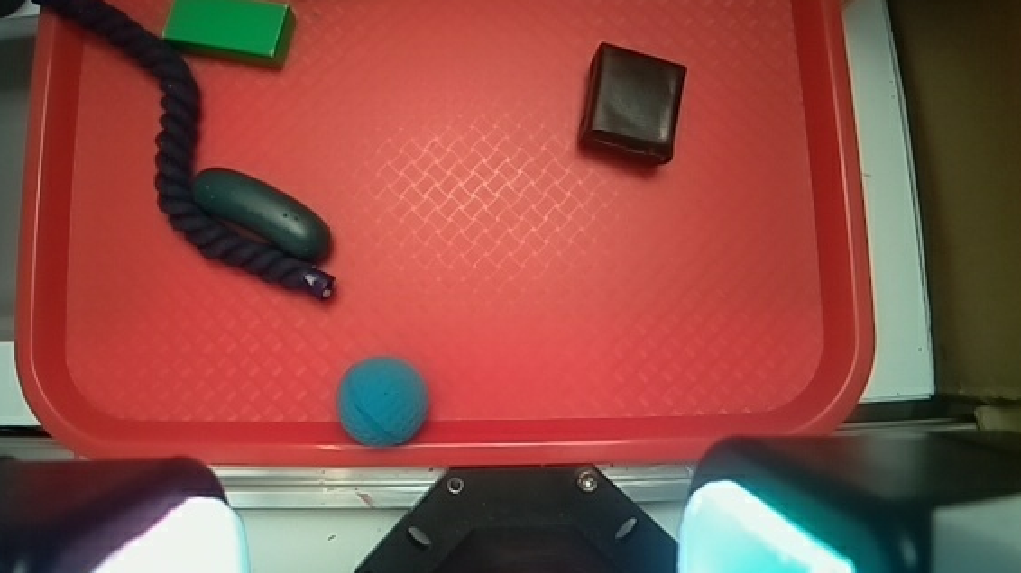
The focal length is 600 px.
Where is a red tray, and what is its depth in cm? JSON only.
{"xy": [796, 200], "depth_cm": 29.0}
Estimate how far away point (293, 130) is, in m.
0.302
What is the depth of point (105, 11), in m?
0.296
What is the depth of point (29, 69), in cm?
31.3
